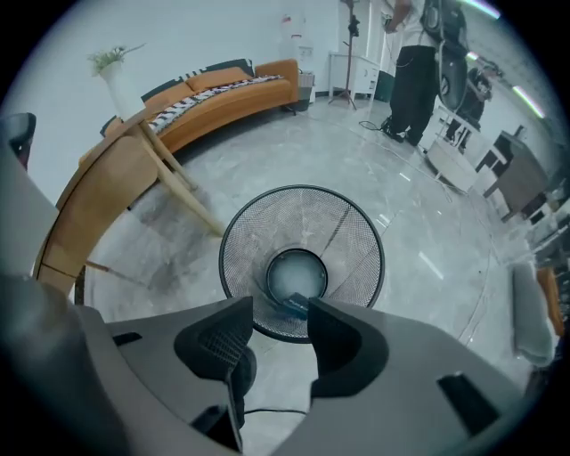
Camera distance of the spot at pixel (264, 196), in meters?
0.228 meters
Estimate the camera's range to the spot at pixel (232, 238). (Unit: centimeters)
20.9 centimeters
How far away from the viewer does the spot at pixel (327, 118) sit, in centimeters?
101.6 centimeters
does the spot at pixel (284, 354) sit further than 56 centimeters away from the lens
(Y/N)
N
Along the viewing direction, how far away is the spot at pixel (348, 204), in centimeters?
21.2 centimeters
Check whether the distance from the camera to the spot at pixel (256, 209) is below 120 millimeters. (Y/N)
N
